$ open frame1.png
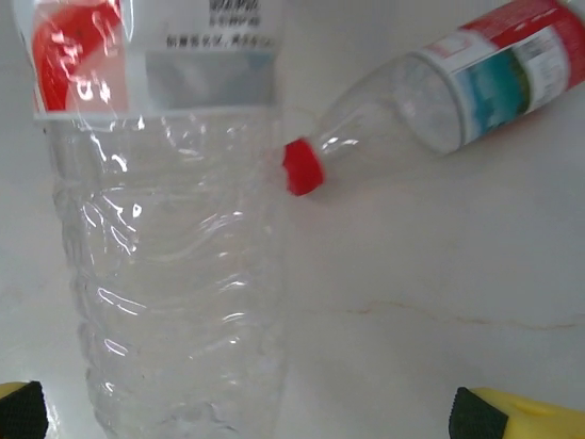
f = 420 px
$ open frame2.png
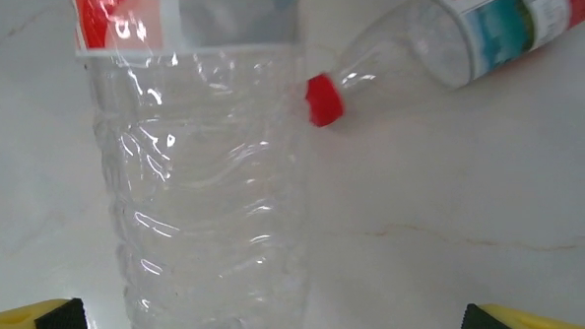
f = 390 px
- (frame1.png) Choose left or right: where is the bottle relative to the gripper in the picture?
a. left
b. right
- b.
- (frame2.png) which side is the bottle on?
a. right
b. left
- a.
